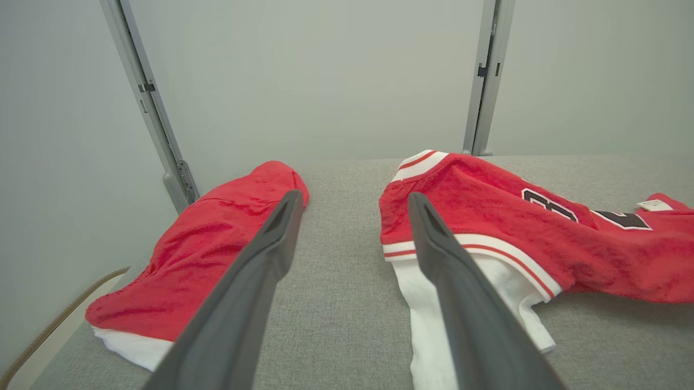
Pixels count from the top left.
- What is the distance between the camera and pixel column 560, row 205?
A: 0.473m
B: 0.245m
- B
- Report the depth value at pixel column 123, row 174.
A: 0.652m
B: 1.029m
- A
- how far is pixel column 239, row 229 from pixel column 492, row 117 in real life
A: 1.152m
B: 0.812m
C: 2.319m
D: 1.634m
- B
